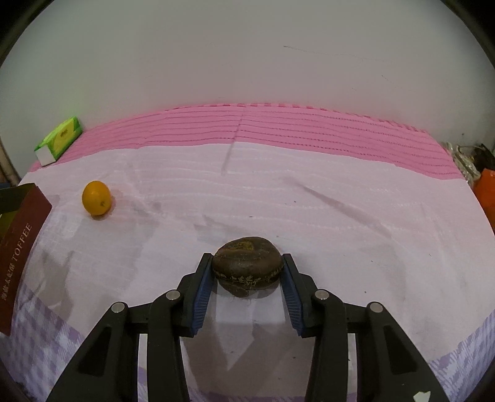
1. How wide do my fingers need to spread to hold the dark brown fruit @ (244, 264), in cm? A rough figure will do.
About 4 cm.
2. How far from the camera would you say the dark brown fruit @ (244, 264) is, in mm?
About 97 mm.
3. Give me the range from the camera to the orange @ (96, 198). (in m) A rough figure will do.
About 0.14 m.
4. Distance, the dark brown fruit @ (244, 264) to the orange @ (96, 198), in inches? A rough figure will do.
About 6 in.
